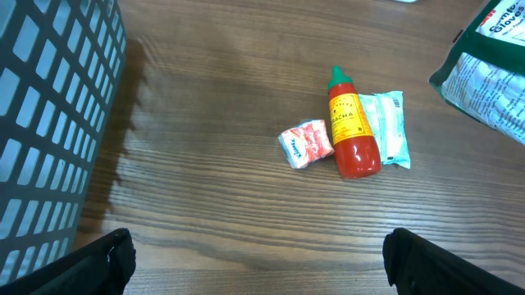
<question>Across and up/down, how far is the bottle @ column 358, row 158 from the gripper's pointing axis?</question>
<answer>0.129 meters to the right / 0.098 meters down.</answer>
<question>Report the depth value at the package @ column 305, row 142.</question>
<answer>0.376 meters.</answer>
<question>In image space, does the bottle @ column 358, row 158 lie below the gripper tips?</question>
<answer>No.</answer>
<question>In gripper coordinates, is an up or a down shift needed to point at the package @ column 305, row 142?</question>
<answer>Down.</answer>
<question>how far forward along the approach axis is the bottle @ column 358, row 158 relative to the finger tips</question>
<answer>0.246 meters.</answer>
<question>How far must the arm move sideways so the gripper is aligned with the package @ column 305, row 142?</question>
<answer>0.060 meters to the right.</answer>
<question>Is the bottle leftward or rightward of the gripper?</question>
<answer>Right.</answer>
